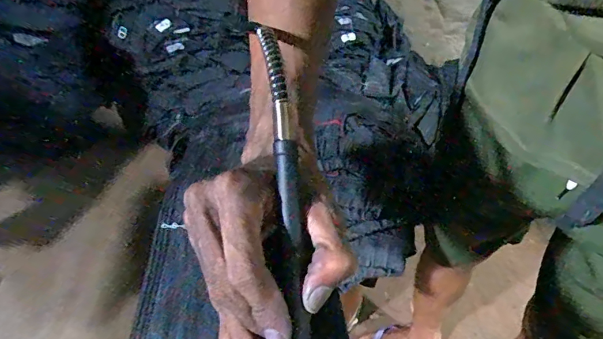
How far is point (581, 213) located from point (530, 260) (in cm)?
87.3

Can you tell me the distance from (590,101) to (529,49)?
79 millimetres

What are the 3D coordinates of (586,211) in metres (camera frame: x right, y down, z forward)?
(0.273, 0.040, 0.394)

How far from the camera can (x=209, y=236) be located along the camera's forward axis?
0.232 metres

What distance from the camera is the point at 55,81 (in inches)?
33.94

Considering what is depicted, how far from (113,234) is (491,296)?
1217 millimetres

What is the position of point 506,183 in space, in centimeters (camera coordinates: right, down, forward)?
(24.3, 1.7, 49.4)

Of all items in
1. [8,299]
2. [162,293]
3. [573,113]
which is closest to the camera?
[162,293]

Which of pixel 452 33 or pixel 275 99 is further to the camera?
pixel 452 33

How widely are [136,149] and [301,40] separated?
1.327 metres

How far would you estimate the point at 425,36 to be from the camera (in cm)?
229.2

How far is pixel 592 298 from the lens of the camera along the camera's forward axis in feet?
1.614

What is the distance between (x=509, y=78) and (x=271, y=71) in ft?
0.971

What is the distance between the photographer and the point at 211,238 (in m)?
0.231

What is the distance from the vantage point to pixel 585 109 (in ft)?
1.239

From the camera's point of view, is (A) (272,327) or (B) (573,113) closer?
(A) (272,327)

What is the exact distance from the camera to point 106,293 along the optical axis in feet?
4.323

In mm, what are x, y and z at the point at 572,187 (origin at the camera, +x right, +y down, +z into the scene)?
(285, 20, 434)

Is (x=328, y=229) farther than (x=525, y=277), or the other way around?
(x=525, y=277)

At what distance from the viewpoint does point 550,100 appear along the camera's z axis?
39.8 cm

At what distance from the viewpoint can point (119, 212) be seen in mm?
1492

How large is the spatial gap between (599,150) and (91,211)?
57.49 inches

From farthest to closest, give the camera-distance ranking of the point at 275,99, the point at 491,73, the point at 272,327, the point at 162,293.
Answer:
the point at 491,73, the point at 162,293, the point at 275,99, the point at 272,327
